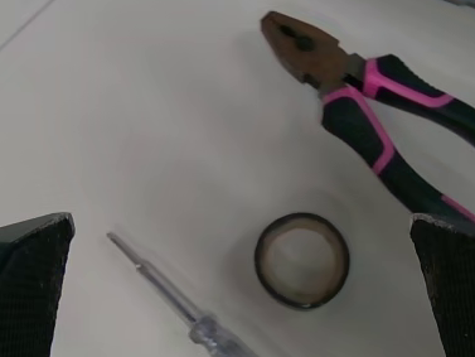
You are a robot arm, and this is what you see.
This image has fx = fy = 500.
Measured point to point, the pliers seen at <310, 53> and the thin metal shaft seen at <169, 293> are 13.4cm apart.
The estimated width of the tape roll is 4.1cm.
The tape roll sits 22.0cm from the camera.
